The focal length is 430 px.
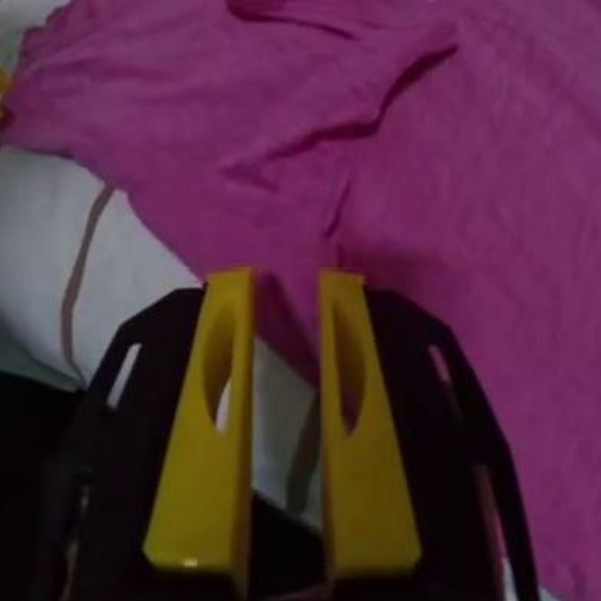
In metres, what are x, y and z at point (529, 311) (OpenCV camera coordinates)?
(0.130, 0.004, 0.223)

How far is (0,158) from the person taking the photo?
0.40m

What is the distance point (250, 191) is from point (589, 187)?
0.22 m

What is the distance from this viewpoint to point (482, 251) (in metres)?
0.24

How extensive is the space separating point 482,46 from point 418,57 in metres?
0.05

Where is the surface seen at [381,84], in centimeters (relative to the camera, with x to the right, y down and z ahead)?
(5.5, -14.8, 27.3)

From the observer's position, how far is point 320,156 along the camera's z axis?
0.903 feet

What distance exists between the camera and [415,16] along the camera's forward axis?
0.903 feet

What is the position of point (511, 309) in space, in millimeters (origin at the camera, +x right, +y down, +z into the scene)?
(119, 4, 226)

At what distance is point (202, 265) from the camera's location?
0.28 m

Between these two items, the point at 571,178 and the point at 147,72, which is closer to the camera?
the point at 571,178

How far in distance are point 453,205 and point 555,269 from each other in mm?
71

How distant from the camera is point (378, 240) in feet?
0.83

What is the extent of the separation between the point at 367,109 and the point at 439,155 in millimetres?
59

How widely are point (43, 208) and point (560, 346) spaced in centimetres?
42.7

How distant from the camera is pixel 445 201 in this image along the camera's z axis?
24.7 cm

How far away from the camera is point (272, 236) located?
0.27 metres

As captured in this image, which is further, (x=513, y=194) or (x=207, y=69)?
(x=207, y=69)

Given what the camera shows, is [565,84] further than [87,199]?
No

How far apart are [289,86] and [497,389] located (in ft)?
0.81

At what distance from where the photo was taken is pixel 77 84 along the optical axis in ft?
1.18
